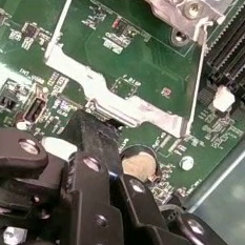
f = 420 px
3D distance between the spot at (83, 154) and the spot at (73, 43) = 0.08m
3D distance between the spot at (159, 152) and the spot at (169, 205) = 0.03m
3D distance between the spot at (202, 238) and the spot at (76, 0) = 0.12m
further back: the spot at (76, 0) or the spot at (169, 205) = the spot at (169, 205)
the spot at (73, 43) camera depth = 0.19m
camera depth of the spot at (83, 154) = 0.13m
